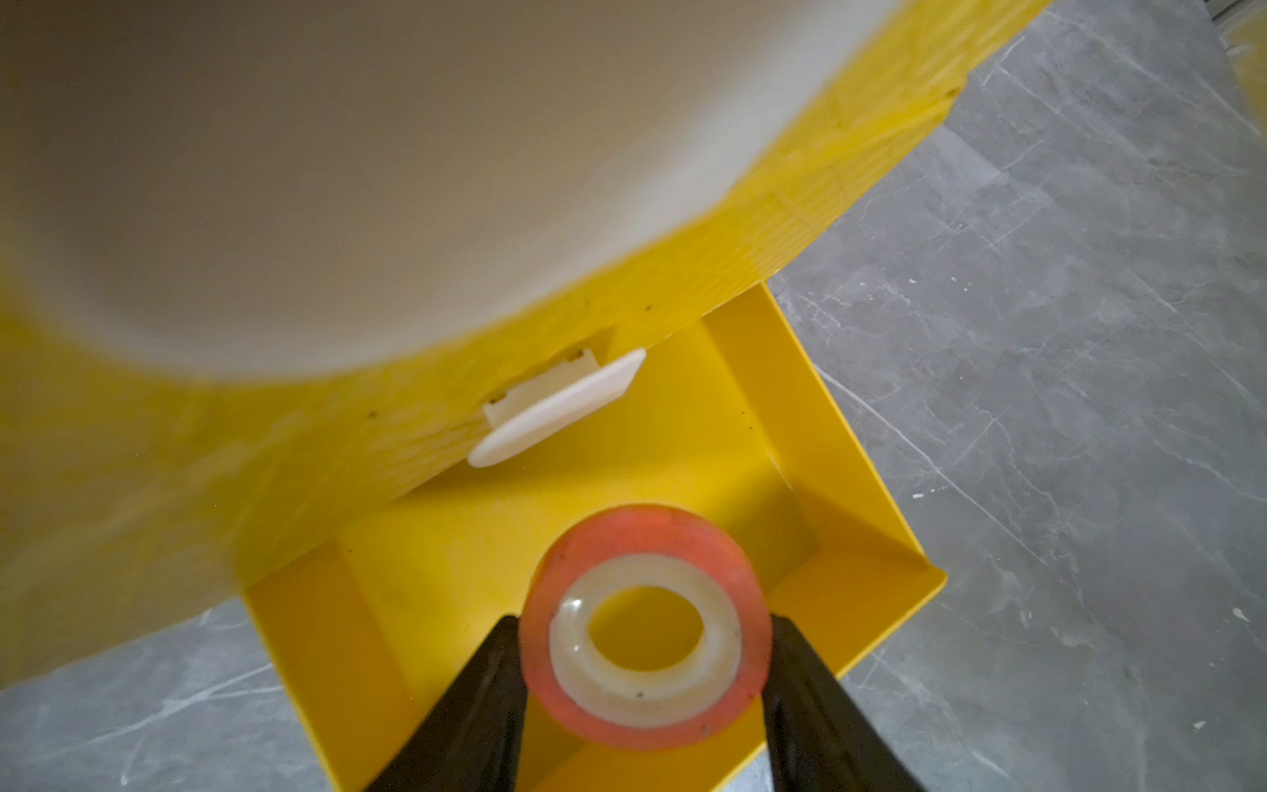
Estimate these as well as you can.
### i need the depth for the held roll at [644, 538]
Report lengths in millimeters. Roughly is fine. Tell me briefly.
88mm or so.

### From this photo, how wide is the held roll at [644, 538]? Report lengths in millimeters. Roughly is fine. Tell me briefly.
Roughly 50mm.

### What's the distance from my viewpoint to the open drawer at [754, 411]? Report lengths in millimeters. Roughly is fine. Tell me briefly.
About 217mm.

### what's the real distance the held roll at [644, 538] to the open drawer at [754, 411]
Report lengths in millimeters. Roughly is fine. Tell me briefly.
approx 142mm

